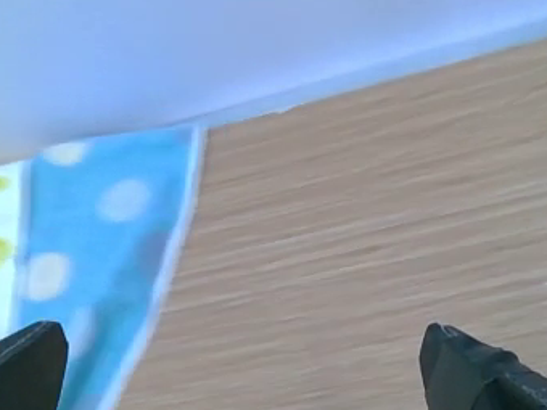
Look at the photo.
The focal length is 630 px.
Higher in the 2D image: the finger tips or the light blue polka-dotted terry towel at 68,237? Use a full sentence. The light blue polka-dotted terry towel at 68,237 is higher in the 2D image.
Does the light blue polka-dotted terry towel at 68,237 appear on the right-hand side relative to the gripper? no
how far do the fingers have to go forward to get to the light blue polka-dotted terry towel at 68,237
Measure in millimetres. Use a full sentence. In the gripper's forward direction, the gap from the tips to the light blue polka-dotted terry towel at 68,237 measures 263 millimetres.
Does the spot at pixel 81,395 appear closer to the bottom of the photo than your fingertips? Yes.
